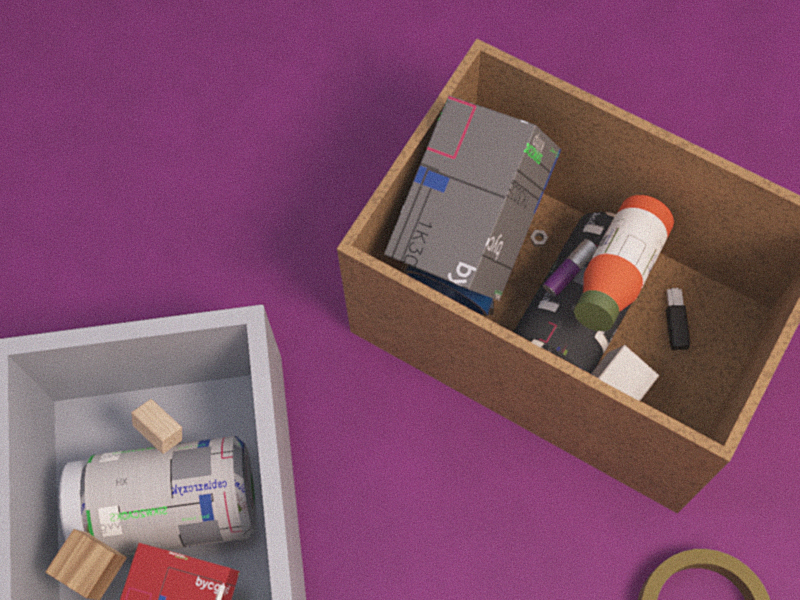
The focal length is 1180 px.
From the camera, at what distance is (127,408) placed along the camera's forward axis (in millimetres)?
963

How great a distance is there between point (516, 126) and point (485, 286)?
117 mm

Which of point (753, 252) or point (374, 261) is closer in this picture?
point (374, 261)

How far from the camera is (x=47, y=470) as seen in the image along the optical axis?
3.019ft

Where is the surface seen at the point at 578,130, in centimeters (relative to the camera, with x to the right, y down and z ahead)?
(13.7, -13.0, 90.9)

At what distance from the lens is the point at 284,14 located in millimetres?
1104

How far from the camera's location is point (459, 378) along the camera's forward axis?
93.3 cm

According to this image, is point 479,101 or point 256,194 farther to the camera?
point 256,194

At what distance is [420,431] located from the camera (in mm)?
955

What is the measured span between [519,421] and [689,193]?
8.73 inches

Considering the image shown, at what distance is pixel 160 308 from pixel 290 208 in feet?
0.463

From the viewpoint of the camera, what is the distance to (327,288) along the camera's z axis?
39.44 inches

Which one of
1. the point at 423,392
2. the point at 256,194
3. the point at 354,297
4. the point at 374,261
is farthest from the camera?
the point at 256,194

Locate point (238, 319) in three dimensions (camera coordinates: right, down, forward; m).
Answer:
(-0.118, 0.014, 0.864)

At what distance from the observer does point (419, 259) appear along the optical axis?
83.8 cm

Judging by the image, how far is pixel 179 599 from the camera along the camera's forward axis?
821 millimetres

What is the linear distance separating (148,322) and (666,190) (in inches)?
15.95
